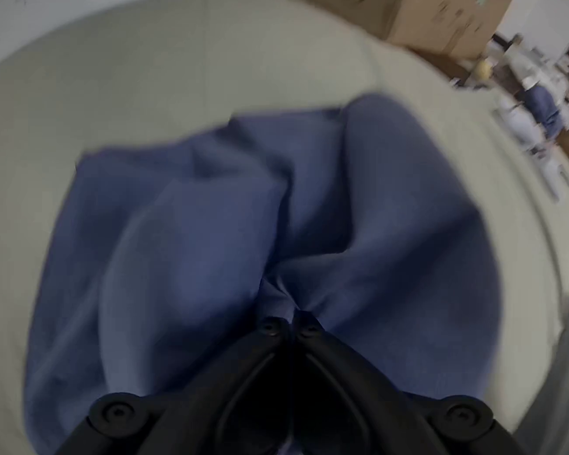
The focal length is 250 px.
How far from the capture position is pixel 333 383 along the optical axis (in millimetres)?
65

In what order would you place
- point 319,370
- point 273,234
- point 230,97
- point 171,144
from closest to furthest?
point 319,370 → point 273,234 → point 171,144 → point 230,97

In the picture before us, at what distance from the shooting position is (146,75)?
24.2 centimetres

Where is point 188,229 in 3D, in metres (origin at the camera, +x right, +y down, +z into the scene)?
(-0.055, 0.002, 0.136)

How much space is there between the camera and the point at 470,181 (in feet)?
0.778

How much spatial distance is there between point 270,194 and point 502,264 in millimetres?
245

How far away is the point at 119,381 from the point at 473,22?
952 millimetres

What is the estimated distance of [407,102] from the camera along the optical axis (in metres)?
0.288

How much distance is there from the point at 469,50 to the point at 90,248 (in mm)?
988

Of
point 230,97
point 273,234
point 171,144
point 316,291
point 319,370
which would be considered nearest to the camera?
point 319,370

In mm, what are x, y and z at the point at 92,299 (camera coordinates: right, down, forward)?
(-118, 47, 121)

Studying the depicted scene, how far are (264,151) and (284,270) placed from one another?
84mm

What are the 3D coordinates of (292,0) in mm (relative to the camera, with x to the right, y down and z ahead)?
(16, -614, 485)

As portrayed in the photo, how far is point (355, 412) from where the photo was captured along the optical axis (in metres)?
0.052

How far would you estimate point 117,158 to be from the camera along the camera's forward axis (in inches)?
6.40

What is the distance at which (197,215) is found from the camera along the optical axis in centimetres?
14.0

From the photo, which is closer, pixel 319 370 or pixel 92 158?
pixel 319 370

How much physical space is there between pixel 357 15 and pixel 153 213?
0.634m

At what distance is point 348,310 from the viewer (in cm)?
13.0

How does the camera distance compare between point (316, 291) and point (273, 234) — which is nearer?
point (316, 291)

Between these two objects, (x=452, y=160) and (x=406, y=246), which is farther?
(x=452, y=160)

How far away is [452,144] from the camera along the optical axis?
263 millimetres

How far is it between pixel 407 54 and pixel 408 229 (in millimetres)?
492
